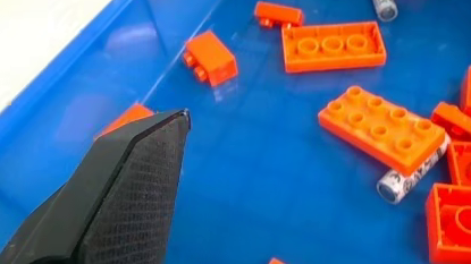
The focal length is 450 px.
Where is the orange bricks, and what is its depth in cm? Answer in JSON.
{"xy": [335, 45], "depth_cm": 26.0}
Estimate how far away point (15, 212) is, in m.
0.177
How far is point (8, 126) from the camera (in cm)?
16.8
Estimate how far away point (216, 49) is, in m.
0.249
